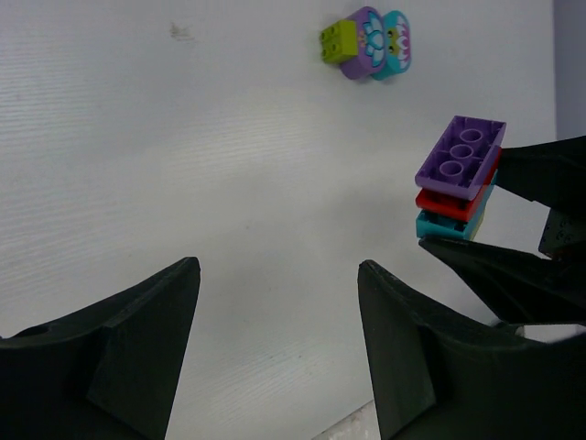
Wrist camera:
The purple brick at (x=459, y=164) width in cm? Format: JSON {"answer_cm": 3.5}
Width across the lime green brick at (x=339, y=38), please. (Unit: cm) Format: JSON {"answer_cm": 3.6}
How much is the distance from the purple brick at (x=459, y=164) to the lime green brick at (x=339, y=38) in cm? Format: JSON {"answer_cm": 20.5}
